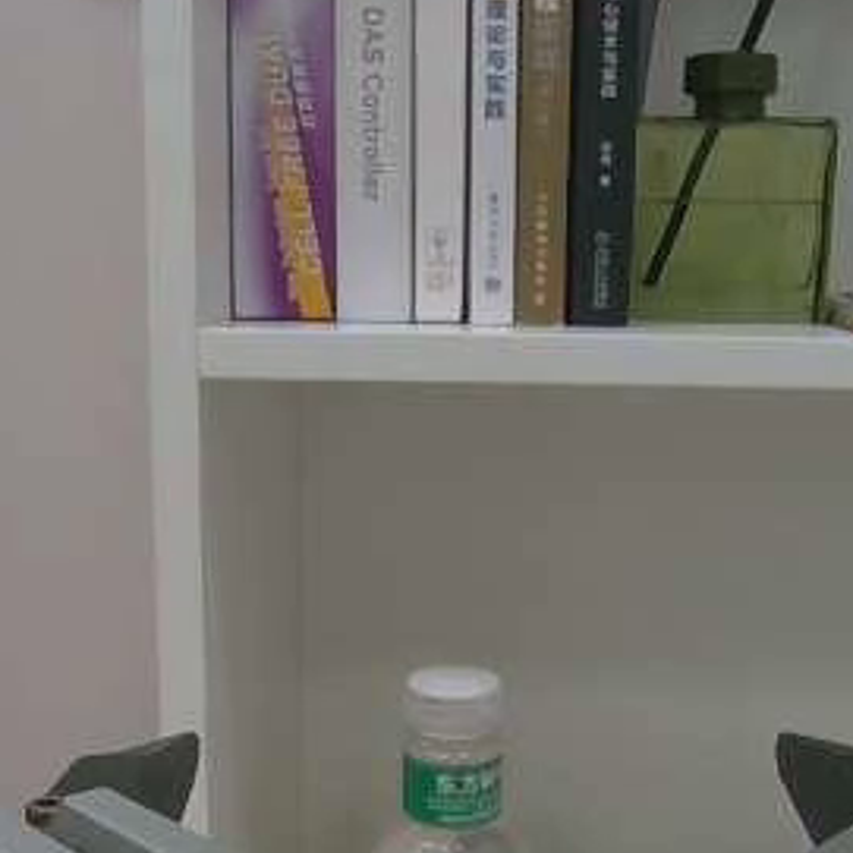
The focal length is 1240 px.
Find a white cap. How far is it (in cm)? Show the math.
Pixel: (454, 700)
Endpoints: (407, 701), (502, 701)
Size in the image = 502 - 407 = 95 px
Physical size ≈ 3.8 cm
Depth = focal length · physical size / size in the image = 1240 · 3.8 / 95 = 49.6 cm
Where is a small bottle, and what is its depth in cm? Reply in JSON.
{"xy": [454, 769], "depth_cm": 49.1}
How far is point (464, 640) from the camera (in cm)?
71.0
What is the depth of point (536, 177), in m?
0.483
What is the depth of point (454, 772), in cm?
49.1
